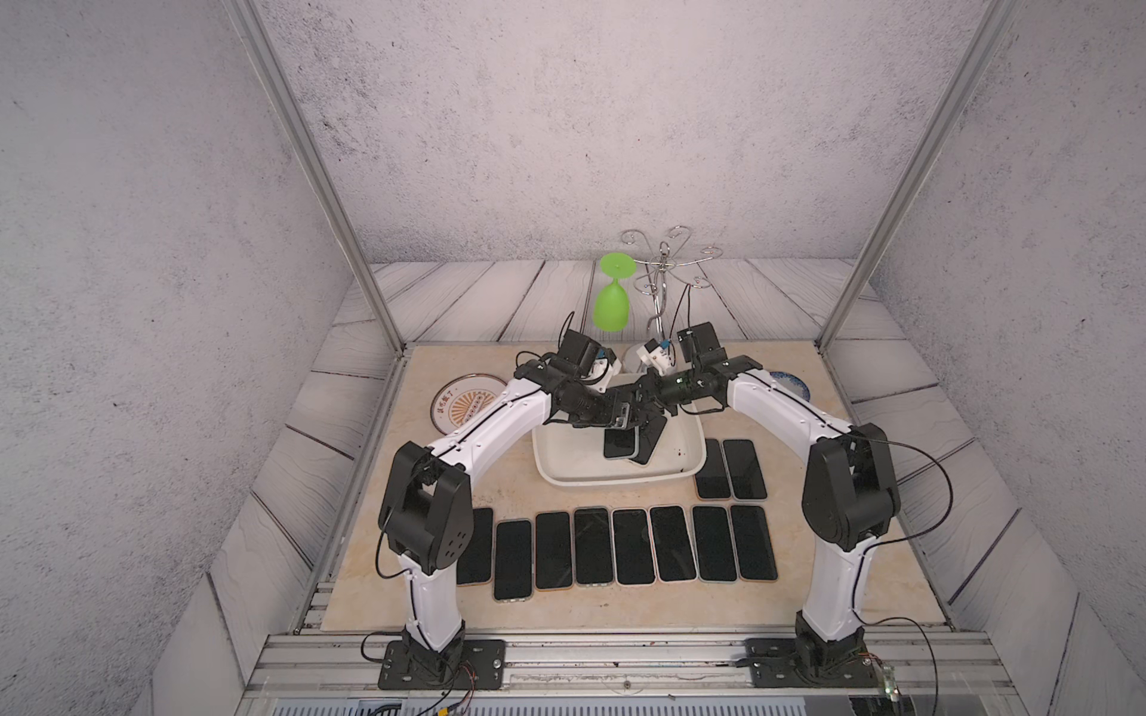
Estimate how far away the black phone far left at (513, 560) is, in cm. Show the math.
Endpoints: (513, 518), (513, 602)
Actual size ≈ 15.3 cm
Apparent size = 602 − 518 = 84 px
Focal length ≈ 450 px
Distance = focal length × actual size ÷ apparent size = 450 × 15.3 ÷ 84 = 82.0 cm
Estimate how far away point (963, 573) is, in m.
0.822
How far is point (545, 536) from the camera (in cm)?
88.2
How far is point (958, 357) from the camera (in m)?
0.829
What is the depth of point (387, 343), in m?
1.238
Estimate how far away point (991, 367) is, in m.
0.759
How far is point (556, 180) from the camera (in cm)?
93.9
